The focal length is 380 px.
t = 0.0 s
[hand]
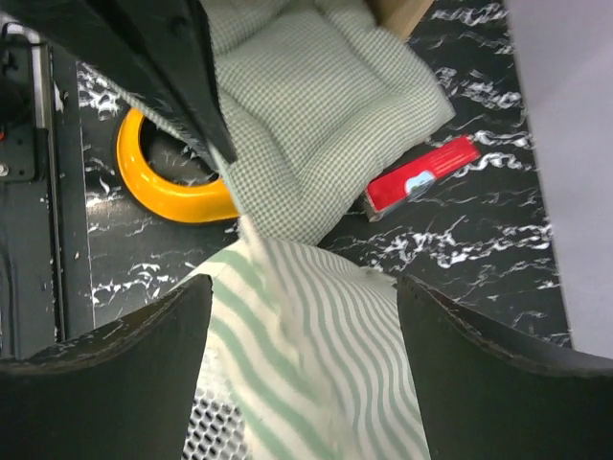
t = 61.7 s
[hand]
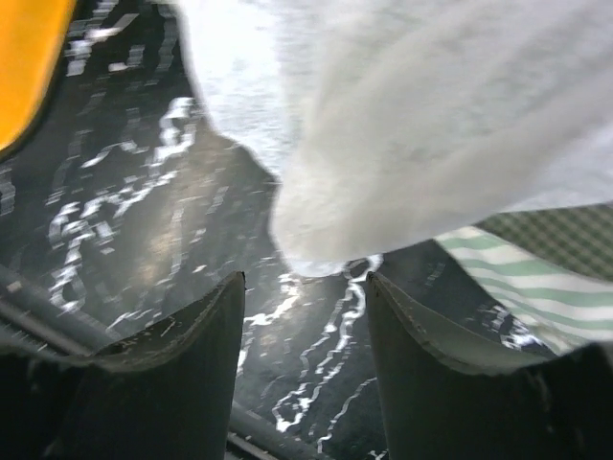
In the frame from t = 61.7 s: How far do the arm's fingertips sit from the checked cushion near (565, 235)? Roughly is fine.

11 centimeters.

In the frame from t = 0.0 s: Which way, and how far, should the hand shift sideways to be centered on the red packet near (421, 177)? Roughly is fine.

Right 16 centimeters.

